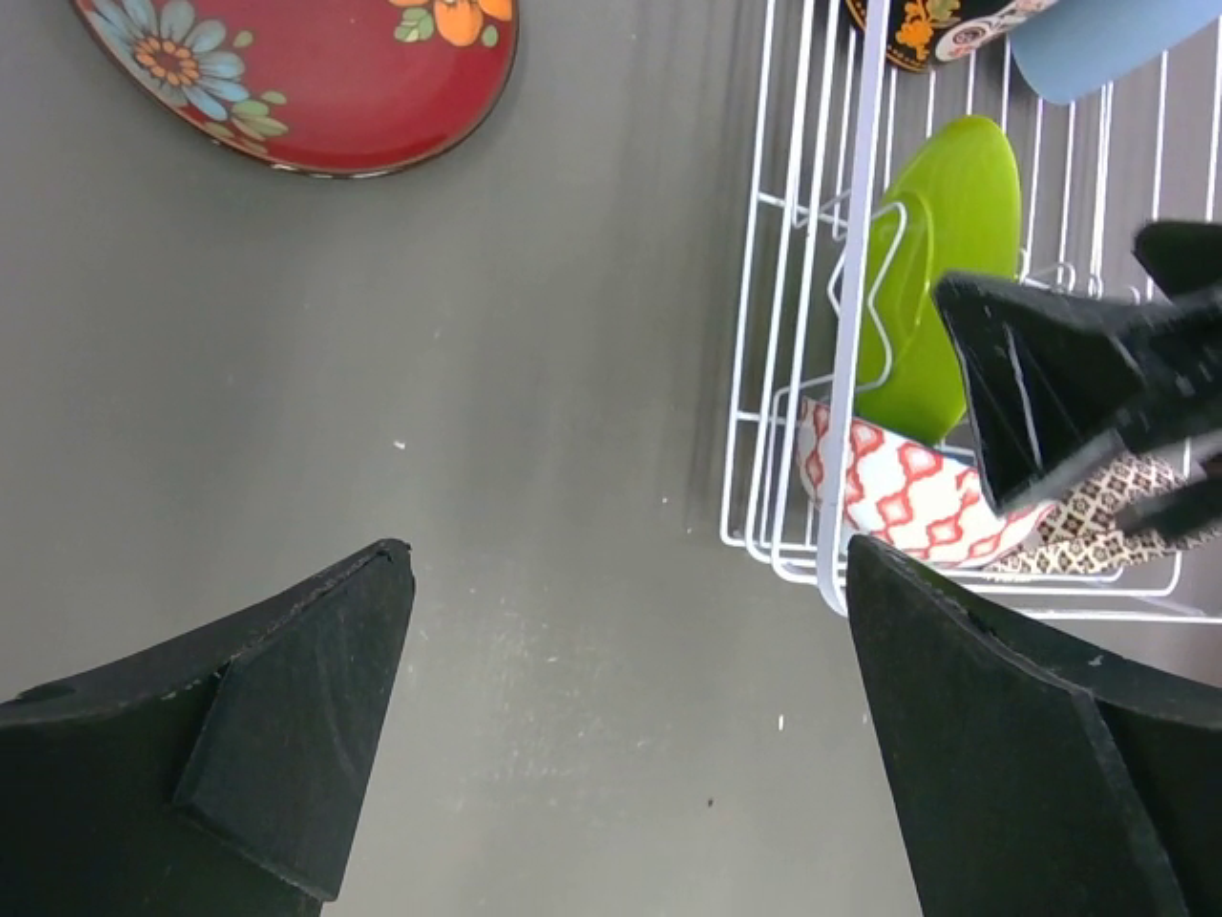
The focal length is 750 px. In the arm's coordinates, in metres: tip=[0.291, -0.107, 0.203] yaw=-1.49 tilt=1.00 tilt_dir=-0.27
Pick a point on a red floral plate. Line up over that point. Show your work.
Red floral plate: at (308, 79)
Where the gripper would land: (420, 519)
Error right in the picture ≈ -0.050 m
Error up in the picture ≈ 0.168 m
Picture right, in the arm's axes = (cos(yaw), sin(yaw)) = (cos(-1.49), sin(-1.49)) = (0.081, -0.997)
Picture up, in the arm's axes = (-sin(yaw), cos(yaw)) = (0.997, 0.081)
Move = error right × picture right + error up × picture up = -0.050 × (0.081, -0.997) + 0.168 × (0.997, 0.081) = (0.163, 0.063) m
Target = tip + move = (0.291, -0.107) + (0.163, 0.063) = (0.454, -0.044) m
Length of the move = √(0.163² + 0.063²) = 0.175 m
Lined up before the move (within 0.02 m)? 0.175 ≥ 0.02, so no
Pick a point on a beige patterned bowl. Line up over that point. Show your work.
Beige patterned bowl: at (1106, 526)
Where the gripper would land: (420, 519)
Error right in the picture ≈ 0.319 m
Error up in the picture ≈ -0.007 m
Picture right, in the arm's axes = (cos(yaw), sin(yaw)) = (cos(-1.49), sin(-1.49)) = (0.081, -0.997)
Picture up, in the arm's axes = (-sin(yaw), cos(yaw)) = (0.997, 0.081)
Move = error right × picture right + error up × picture up = 0.319 × (0.081, -0.997) + (-0.007) × (0.997, 0.081) = (0.019, -0.319) m
Target = tip + move = (0.291, -0.107) + (0.019, -0.319) = (0.310, -0.426) m
Length of the move = √(0.019² + (-0.319)²) = 0.320 m
Lined up before the move (within 0.02 m)? 0.320 ≥ 0.02, so no
